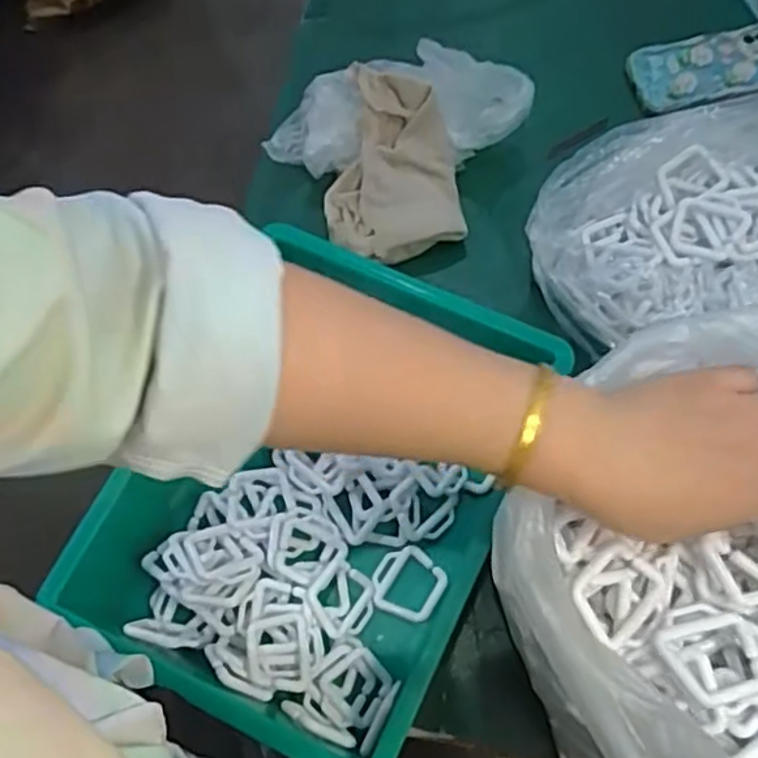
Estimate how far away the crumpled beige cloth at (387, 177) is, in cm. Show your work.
Endpoints: (392, 69), (392, 266)
Actual size ≈ 17.6 cm
Size in the image = 266 − 69 = 197 px
Focal length ≈ 740 px
Distance = focal length × actual size ÷ size in the image = 740 × 17.6 ÷ 197 = 66.1 cm
